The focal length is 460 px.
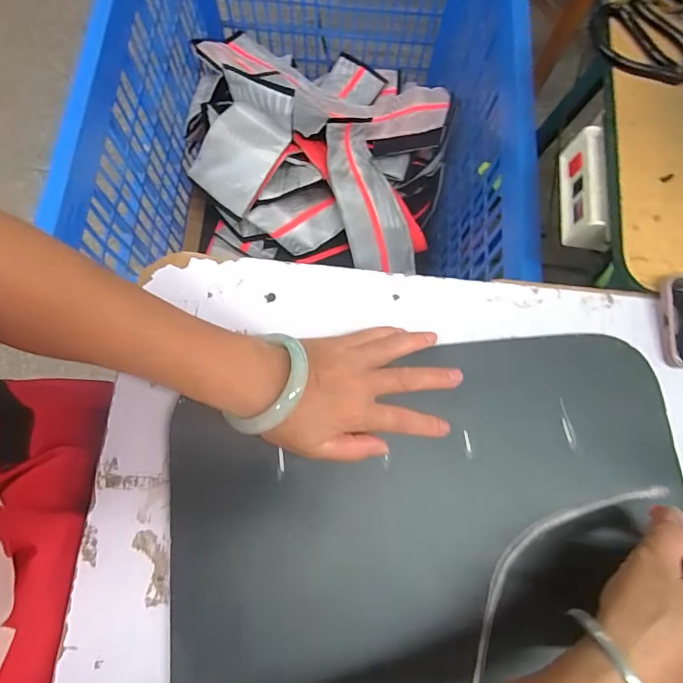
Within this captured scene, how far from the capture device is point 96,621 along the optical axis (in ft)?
1.052

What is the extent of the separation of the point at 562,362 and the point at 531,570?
158 mm

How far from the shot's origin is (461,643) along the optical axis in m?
0.313

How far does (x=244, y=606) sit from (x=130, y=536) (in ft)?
0.319

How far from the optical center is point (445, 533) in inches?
13.30

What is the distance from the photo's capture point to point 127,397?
35.8 cm

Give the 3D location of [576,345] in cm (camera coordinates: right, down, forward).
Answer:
(19.0, 0.3, 37.2)

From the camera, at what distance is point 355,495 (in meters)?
0.344

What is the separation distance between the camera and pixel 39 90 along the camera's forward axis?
1206 millimetres

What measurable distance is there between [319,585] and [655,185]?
443 millimetres

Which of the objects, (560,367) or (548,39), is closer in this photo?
(560,367)

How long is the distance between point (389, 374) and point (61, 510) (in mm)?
259

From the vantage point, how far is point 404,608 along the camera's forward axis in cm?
32.1

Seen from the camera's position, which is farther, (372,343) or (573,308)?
(573,308)

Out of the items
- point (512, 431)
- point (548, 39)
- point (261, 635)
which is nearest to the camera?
point (261, 635)

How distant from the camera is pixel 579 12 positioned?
111.1 cm

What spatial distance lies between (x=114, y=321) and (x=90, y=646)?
0.750ft

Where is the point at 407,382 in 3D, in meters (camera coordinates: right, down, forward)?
(0.049, 0.031, 0.340)

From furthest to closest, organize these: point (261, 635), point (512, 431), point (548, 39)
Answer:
point (548, 39)
point (512, 431)
point (261, 635)

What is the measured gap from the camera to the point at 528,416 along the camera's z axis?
359mm

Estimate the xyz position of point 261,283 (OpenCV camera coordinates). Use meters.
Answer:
(-0.067, -0.048, 0.385)

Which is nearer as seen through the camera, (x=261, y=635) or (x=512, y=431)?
(x=261, y=635)

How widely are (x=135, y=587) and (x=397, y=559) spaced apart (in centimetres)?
18.8
